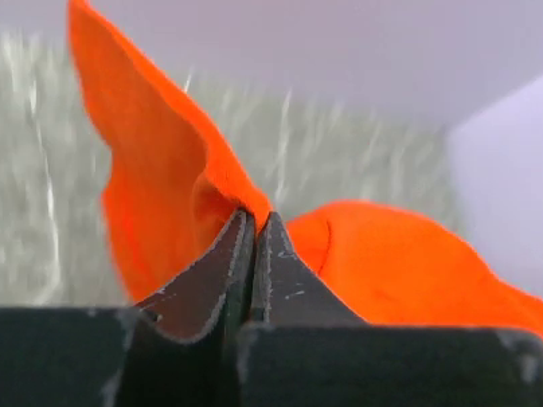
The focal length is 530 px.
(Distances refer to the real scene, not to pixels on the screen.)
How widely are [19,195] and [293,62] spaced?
36.6cm

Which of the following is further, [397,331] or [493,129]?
[493,129]

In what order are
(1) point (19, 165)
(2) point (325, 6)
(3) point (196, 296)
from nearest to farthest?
(3) point (196, 296) → (1) point (19, 165) → (2) point (325, 6)

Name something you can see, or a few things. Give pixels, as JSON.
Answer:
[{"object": "cloth", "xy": [163, 169]}]

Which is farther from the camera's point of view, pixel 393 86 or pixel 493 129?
pixel 493 129

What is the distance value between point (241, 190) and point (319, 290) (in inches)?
2.60

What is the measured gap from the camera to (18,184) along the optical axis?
0.492 m

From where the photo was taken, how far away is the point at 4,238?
470mm

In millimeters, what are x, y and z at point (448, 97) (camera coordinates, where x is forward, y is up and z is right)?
(822, 169, 282)

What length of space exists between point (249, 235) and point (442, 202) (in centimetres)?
78.5

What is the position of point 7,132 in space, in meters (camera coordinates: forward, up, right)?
(0.502, 0.068, -0.253)

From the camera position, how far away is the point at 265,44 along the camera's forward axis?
629 mm

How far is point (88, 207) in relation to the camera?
52.1 cm

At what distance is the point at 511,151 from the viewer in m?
0.836

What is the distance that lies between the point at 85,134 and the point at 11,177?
3.45 inches

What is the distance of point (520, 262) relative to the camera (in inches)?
31.98

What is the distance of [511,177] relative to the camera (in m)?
0.834

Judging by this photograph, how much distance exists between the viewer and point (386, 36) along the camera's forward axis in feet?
2.127
